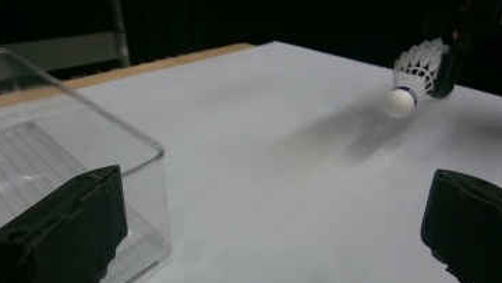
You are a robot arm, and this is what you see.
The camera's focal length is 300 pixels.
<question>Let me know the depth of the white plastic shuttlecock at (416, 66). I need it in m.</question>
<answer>0.287 m.</answer>
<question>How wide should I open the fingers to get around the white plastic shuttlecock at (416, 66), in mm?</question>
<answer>39 mm.</answer>
